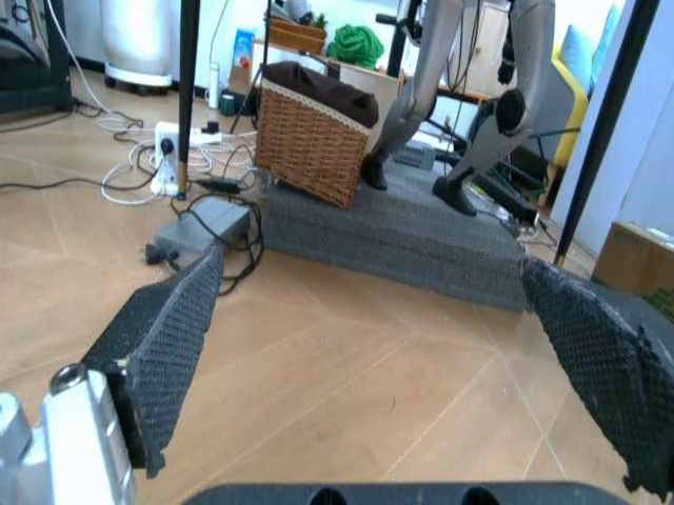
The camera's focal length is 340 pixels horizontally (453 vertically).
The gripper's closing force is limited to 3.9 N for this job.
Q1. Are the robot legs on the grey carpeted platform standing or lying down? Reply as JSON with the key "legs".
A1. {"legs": "standing"}

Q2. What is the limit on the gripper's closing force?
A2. The closing force is limited to 3.9 N.

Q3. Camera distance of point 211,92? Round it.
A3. About 89 inches.

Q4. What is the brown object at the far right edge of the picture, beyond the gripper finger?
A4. A cardboard box

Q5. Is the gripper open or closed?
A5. The gripper is open, with its two fingers wide apart.

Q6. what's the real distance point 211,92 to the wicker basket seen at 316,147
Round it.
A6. About 66 inches.

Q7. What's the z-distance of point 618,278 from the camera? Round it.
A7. About 43 inches.

